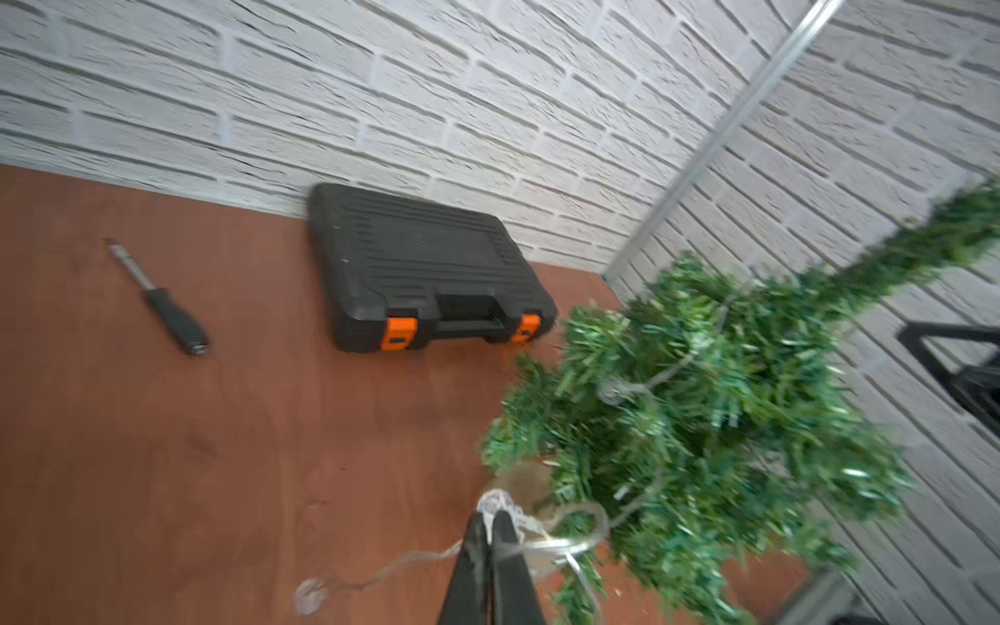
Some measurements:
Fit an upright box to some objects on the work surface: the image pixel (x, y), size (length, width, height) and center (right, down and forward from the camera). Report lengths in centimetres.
black screwdriver: [190, 336]; [17.4, 2.0, 2.0]; [-36.8, -1.9, 36.4] cm

